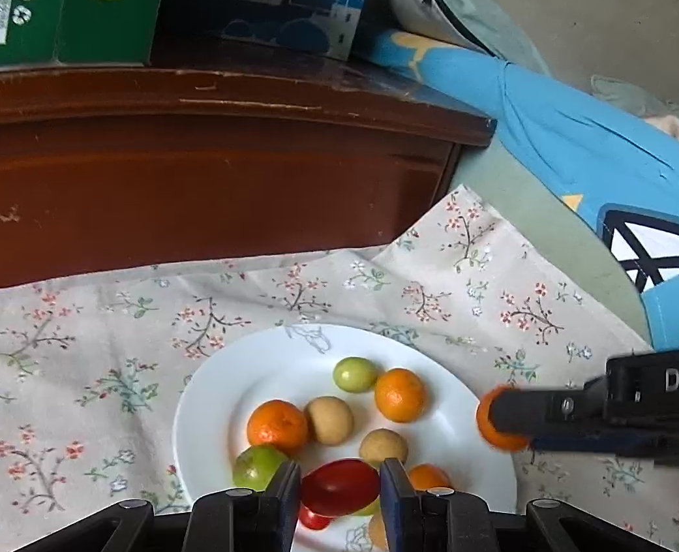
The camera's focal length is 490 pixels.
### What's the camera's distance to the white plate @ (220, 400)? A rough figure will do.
roughly 27 cm

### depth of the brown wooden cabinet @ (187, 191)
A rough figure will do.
roughly 34 cm

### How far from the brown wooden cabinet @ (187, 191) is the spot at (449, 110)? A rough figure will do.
roughly 22 cm

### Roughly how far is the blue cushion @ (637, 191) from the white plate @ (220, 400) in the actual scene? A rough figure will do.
roughly 33 cm

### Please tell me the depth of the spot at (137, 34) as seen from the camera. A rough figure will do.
roughly 24 cm

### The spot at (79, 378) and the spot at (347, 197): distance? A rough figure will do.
roughly 26 cm

